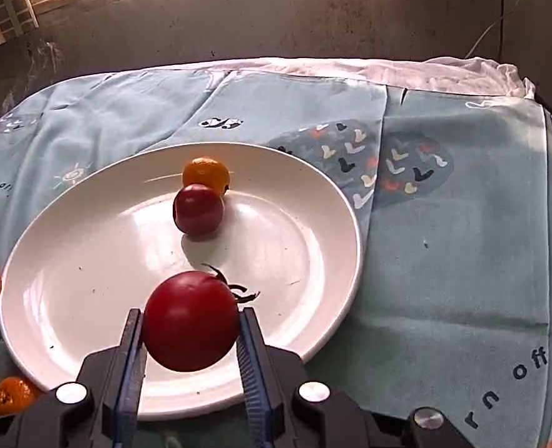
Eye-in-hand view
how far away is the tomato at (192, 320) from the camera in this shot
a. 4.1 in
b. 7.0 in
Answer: a
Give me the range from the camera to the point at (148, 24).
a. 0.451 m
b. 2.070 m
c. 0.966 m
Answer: c
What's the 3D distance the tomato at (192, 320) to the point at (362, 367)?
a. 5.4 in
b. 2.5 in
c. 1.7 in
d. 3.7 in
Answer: a
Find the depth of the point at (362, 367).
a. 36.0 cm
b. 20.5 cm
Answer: b
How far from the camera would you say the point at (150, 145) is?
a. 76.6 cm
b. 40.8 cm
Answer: b
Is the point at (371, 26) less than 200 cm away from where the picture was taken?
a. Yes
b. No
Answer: a
